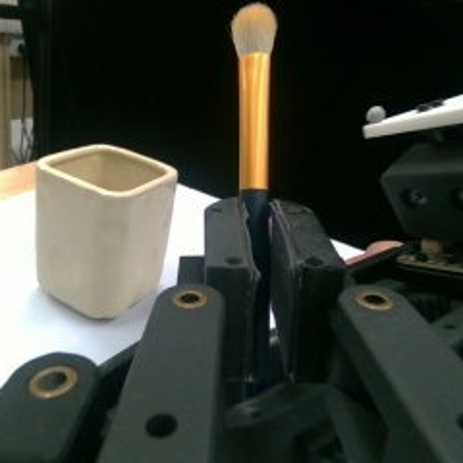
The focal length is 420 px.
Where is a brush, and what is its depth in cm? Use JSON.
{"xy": [251, 107], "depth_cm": 11.0}
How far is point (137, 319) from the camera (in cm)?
32.8
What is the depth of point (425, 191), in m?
0.17
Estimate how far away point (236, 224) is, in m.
0.09
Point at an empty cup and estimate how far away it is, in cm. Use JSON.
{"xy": [105, 226], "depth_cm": 27.5}
